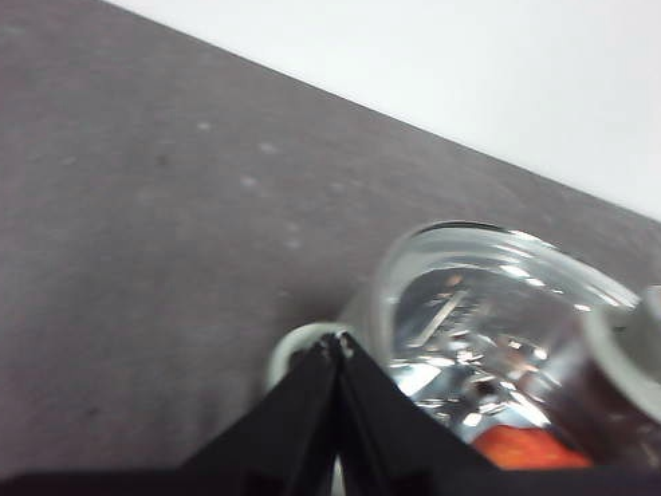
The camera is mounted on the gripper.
What's the spatial distance between the spot at (199, 99) and the pumpkin located at (527, 448)? Give it in cm. No need to be exact. Leave out the unit.
48

Distance of the pumpkin located at (527, 448) from the lens? Give it in cm. No need to be exact. Leave out the unit.
28

distance from camera to the spot at (199, 99)? Give it in cm. No need to be exact. Leave out the unit.
62

Work out how far the spot at (259, 295) is from the camera's viewpoint. Give it in cm. No need to be exact. Leave out the unit.
44

Distance of the spot at (492, 20) relative to the spot at (531, 381)? Give it in cm. No need to be exact. Leave out the unit.
55

What distance is the spot at (531, 381) from the camera at? Give it in cm. No need to be exact. Leave out the unit.
35

Report the depth value at the spot at (565, 114). Give it in cm. No need to be exact. Leave out the unit.
86

What's the z-distance of the spot at (355, 346) from the camera? Give it in cm. No need to be exact. Leave out the unit.
12

